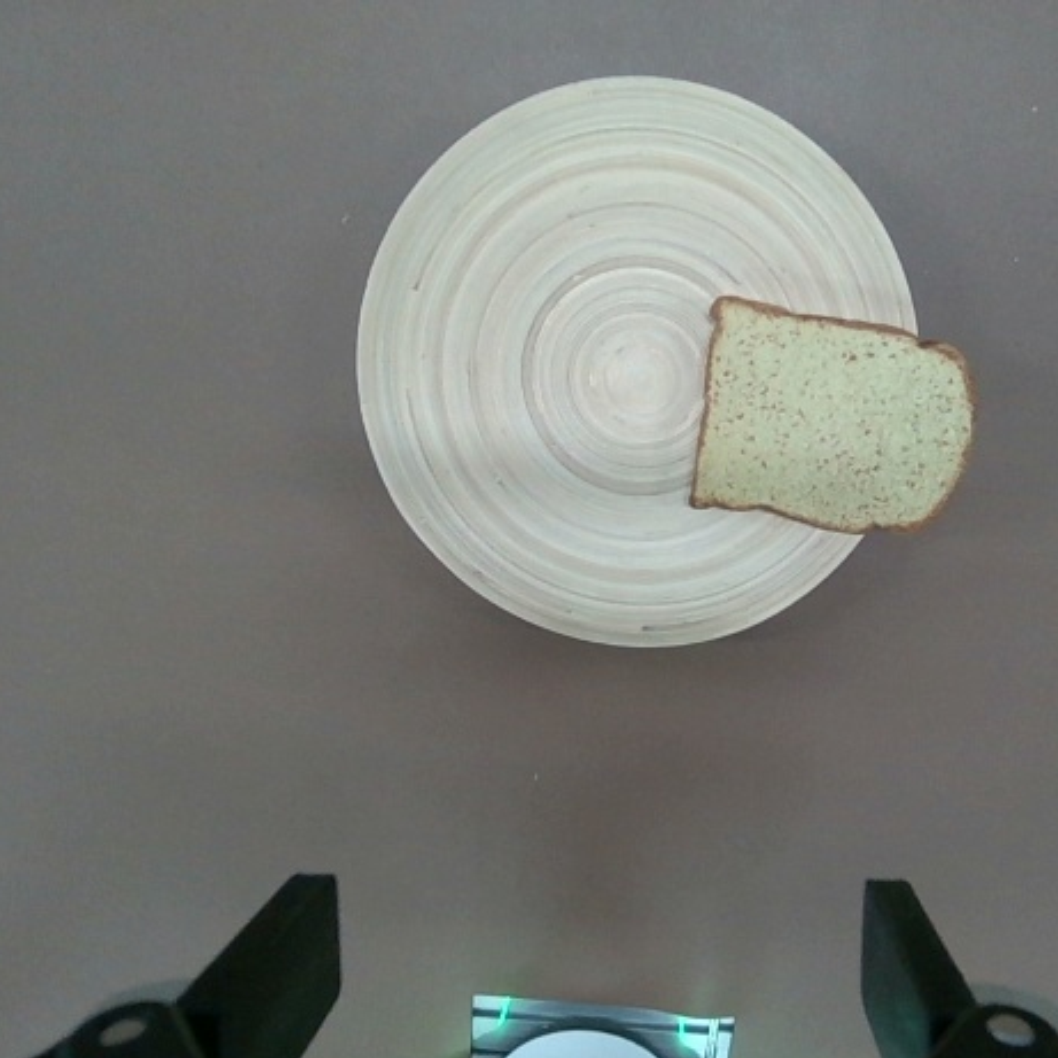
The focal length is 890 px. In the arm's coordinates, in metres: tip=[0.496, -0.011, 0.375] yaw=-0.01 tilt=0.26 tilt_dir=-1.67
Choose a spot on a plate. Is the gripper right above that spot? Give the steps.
Plate: at (549, 274)
Where the gripper would land: (656, 445)
Offset right in the picture ≈ -0.057 m
Offset up in the picture ≈ 0.096 m
Picture right, in the arm's axes = (cos(yaw), sin(yaw)) = (cos(-0.01), sin(-0.01)) = (1.000, -0.010)
Picture up, in the arm's axes = (-sin(yaw), cos(yaw)) = (0.010, 1.000)
Move = offset right · picture right + offset up · picture up = -0.057 · (1.000, -0.010) + 0.096 · (0.010, 1.000) = (-0.056, 0.097) m
Goal = tip + move = (0.496, -0.011) + (-0.056, 0.097) = (0.440, 0.086) m
Length of the move = √((-0.056)² + 0.097²) = 0.112 m
Lined up (within 0.02 m)? 0.112 ≥ 0.02, so no
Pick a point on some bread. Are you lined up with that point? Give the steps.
Bread: at (834, 425)
Where the gripper would land: (656, 445)
Offset right in the picture ≈ 0.095 m
Offset up in the picture ≈ 0.019 m
Picture right, in the arm's axes = (cos(yaw), sin(yaw)) = (cos(-0.01), sin(-0.01)) = (1.000, -0.010)
Picture up, in the arm's axes = (-sin(yaw), cos(yaw)) = (0.010, 1.000)
Move = offset right · picture right + offset up · picture up = 0.095 · (1.000, -0.010) + 0.019 · (0.010, 1.000) = (0.095, 0.018) m
Goal = tip + move = (0.496, -0.011) + (0.095, 0.018) = (0.591, 0.007) m
Length of the move = √(0.095² + 0.018²) = 0.097 m
Lined up (within 0.02 m)? 0.097 ≥ 0.02, so no
